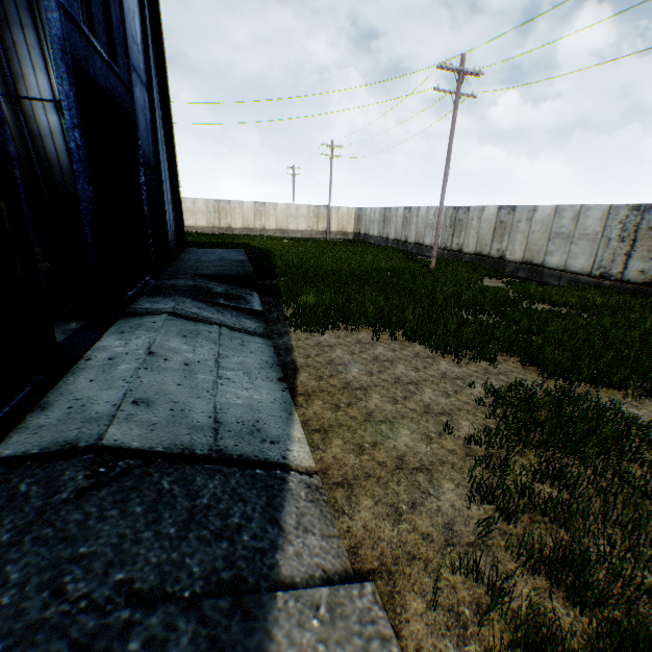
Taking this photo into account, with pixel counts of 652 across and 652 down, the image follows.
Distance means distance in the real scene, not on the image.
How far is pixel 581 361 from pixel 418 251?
21.7 m

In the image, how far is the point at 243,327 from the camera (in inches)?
314

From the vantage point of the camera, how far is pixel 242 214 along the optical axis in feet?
120

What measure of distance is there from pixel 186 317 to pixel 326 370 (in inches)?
131

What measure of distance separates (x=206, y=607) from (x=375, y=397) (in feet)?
12.6

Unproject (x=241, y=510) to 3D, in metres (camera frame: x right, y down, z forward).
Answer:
(-0.77, 1.66, 3.00)

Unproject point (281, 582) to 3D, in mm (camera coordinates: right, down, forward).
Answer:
(-335, 1940, 2514)

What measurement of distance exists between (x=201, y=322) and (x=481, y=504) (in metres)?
6.12

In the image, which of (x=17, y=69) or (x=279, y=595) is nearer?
(x=279, y=595)

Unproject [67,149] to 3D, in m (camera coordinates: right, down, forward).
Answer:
(-11.58, -7.91, 15.02)

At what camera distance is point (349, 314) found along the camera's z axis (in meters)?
9.11

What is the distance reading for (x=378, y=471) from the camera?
394cm

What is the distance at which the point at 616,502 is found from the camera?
365 centimetres

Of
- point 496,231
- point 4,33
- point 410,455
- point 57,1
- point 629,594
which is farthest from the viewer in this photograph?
point 496,231

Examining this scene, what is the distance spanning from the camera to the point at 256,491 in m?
3.29

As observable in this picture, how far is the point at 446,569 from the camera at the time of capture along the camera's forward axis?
2864 mm

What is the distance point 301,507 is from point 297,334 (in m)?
5.21

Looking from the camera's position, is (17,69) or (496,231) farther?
(496,231)

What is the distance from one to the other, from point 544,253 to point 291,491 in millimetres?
17849

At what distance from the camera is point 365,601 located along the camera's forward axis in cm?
241

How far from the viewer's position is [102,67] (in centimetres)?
701

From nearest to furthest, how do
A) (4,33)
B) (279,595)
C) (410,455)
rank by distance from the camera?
1. (279,595)
2. (410,455)
3. (4,33)
